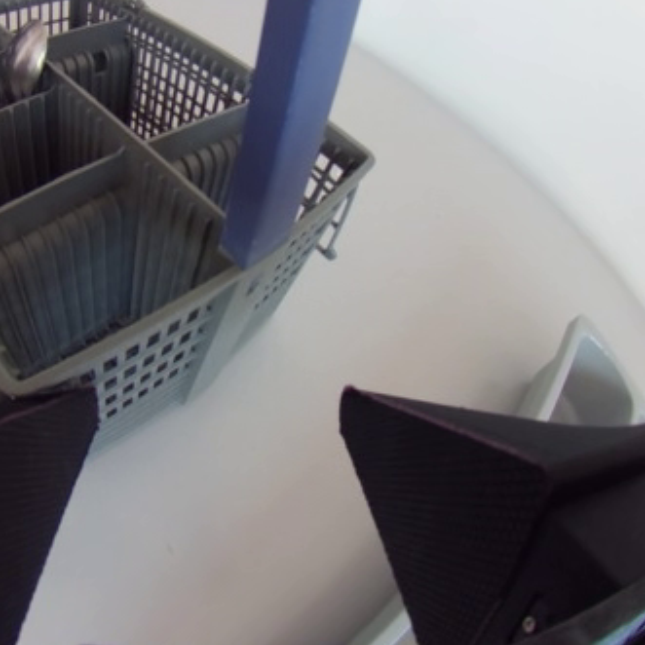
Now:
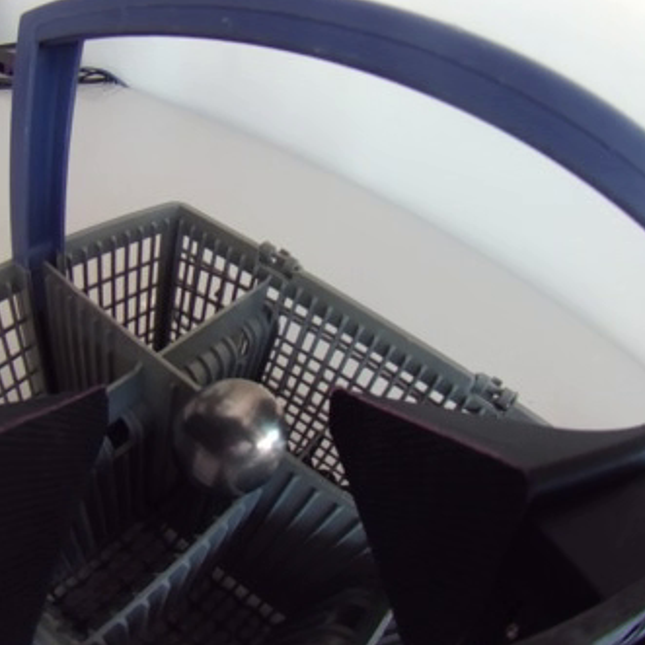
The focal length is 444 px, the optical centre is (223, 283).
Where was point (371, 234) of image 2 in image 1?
hidden
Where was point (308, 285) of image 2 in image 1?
[153, 19]
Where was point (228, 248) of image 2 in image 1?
[112, 5]
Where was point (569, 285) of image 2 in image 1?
[525, 150]
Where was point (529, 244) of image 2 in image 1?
[485, 101]
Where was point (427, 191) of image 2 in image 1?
[391, 39]
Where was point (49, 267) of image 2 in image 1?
out of view
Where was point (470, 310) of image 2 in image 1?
[399, 134]
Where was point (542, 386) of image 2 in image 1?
[458, 213]
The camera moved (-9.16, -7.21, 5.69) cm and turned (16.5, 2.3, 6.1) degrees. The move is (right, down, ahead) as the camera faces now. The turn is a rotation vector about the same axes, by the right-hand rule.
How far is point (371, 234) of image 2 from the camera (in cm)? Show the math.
Same point in image 1: hidden, so can't triangulate
Depth ≈ 47.0 cm
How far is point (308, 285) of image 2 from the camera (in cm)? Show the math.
Same point in image 1: (153, 19)
Lens distortion: too large to triangulate
Depth ≈ 17.3 cm
